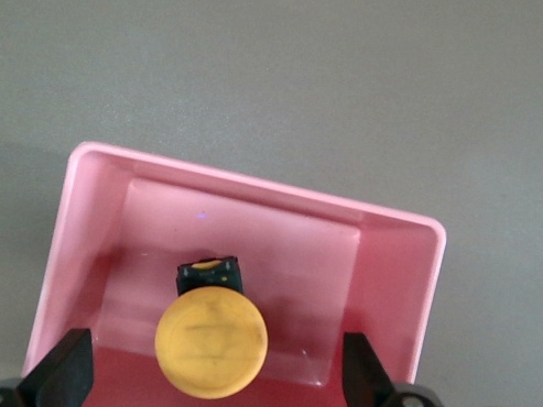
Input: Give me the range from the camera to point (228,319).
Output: 0.146 m
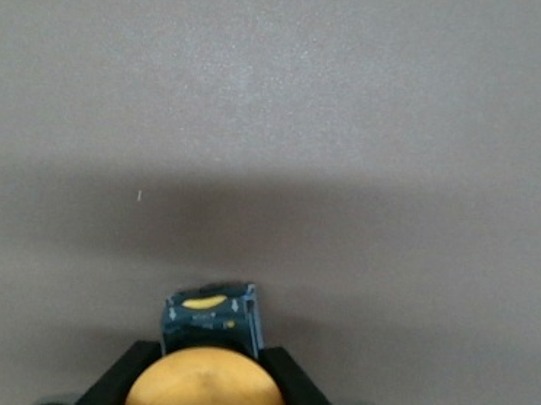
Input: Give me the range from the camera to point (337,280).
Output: 0.206 m
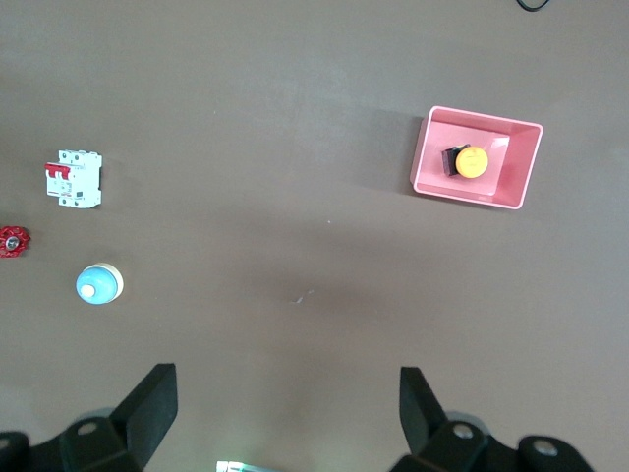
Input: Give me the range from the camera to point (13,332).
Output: 0.631 m
